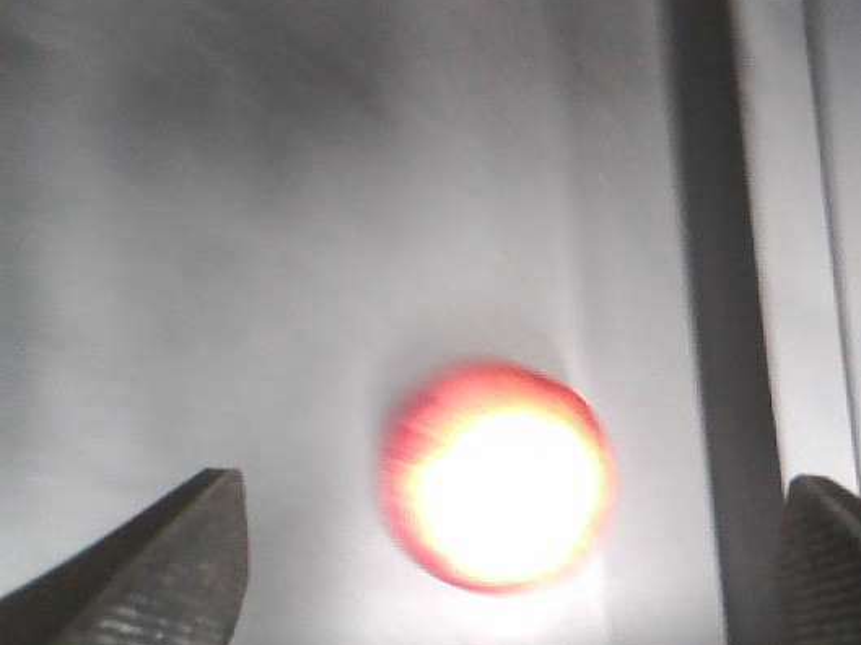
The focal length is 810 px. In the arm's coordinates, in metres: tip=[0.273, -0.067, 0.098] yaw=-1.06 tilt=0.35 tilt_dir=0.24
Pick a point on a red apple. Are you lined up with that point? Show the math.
Red apple: at (497, 478)
Where the gripper would land: (467, 411)
Offset right in the picture ≈ 0.010 m
Offset up in the picture ≈ -0.019 m
Picture right, in the arm's axes = (cos(yaw), sin(yaw)) = (cos(-1.06), sin(-1.06)) = (0.489, -0.872)
Picture up, in the arm's axes = (-sin(yaw), cos(yaw)) = (0.872, 0.489)
Move = offset right · picture right + offset up · picture up = 0.010 · (0.489, -0.872) + (-0.019) · (0.872, 0.489) = (-0.012, -0.018) m
Goal = tip + move = (0.273, -0.067) + (-0.012, -0.018) = (0.261, -0.085) m
Length of the move = √((-0.012)² + (-0.018)²) = 0.022 m
Lined up (within 0.02 m)? 0.022 ≥ 0.02, so no
